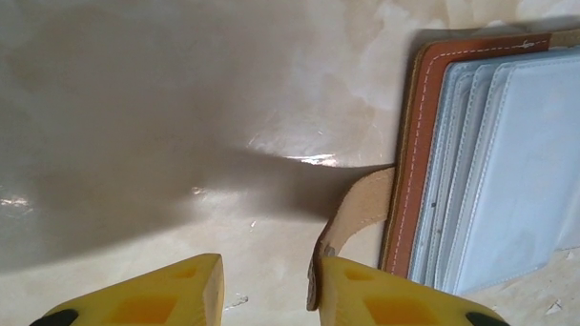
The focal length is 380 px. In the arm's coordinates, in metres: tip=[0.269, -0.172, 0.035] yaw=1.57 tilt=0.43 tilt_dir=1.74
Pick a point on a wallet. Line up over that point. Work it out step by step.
Wallet: pixel (477, 202)
Spot straight below the gripper: (240, 224)
Error right in the picture ≈ 0.082 m
Error up in the picture ≈ -0.004 m
Picture right, in the arm's axes = (cos(yaw), sin(yaw)) = (cos(1.57), sin(1.57)) = (0.001, 1.000)
Picture up, in the arm's axes = (-sin(yaw), cos(yaw)) = (-1.000, 0.001)
Move = error right × picture right + error up × picture up = 0.082 × (0.001, 1.000) + (-0.004) × (-1.000, 0.001) = (0.004, 0.082) m
Goal = tip + move = (0.269, -0.172) + (0.004, 0.082) = (0.273, -0.090) m
Distance to move = √(0.004² + 0.082²) = 0.082 m
Lined up before moving (within 0.02 m)? 0.082 ≥ 0.02, so no
